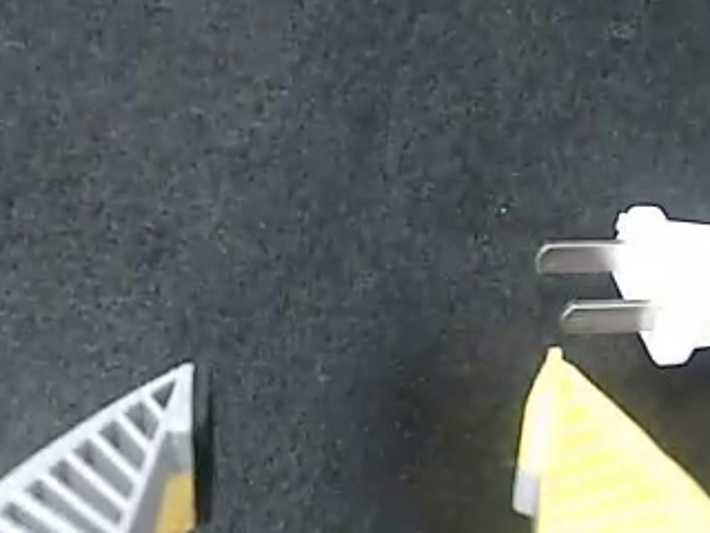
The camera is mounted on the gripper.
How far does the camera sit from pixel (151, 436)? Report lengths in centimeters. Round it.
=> Approximately 11 cm
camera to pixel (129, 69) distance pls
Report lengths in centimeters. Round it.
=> Approximately 17 cm
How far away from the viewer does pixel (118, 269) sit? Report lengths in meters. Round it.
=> Approximately 0.16 m
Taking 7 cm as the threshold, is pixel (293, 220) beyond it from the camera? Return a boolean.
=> True
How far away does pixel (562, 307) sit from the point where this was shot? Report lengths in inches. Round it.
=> Approximately 7 in
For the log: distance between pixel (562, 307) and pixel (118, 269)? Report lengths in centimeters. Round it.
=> Approximately 7 cm
